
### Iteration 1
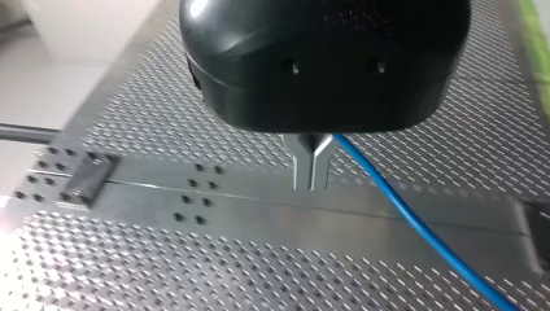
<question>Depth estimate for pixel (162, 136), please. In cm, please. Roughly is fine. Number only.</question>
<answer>64</answer>
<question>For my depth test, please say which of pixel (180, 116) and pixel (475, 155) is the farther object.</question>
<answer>pixel (180, 116)</answer>

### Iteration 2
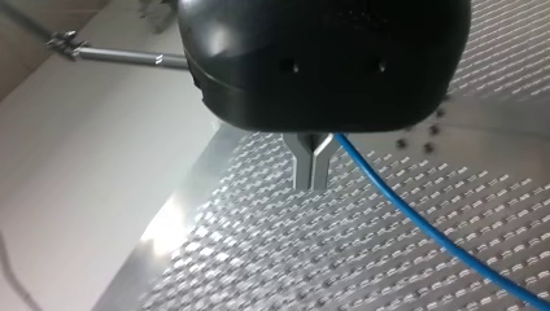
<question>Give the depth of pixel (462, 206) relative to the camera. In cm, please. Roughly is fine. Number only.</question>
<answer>40</answer>
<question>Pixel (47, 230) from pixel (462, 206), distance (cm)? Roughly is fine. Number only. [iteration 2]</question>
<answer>51</answer>
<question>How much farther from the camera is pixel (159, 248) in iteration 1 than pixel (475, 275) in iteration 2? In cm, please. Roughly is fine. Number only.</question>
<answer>15</answer>

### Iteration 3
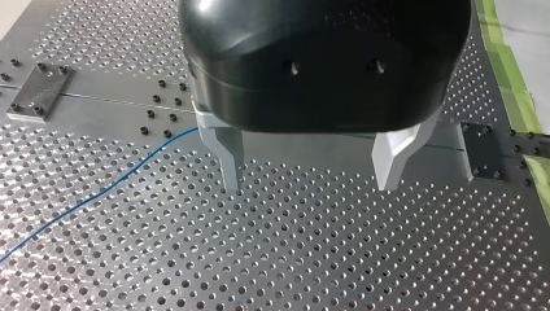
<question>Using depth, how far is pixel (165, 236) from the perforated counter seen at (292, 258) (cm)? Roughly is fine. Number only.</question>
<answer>15</answer>
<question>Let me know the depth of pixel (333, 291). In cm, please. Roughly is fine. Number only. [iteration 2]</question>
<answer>37</answer>
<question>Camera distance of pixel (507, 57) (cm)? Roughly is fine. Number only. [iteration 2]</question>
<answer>52</answer>
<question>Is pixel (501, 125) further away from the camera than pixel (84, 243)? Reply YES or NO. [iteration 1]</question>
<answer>YES</answer>
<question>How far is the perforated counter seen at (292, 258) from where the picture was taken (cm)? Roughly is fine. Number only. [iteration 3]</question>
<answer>45</answer>
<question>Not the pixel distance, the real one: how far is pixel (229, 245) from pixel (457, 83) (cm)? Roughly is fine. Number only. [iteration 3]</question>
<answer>46</answer>
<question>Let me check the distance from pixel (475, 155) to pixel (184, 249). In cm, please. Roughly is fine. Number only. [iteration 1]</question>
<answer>44</answer>
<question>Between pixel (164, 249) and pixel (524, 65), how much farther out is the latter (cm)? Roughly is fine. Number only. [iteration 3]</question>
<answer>26</answer>
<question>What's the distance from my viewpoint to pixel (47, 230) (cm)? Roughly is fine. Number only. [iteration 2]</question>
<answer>53</answer>
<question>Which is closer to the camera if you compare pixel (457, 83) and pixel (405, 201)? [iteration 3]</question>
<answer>pixel (405, 201)</answer>
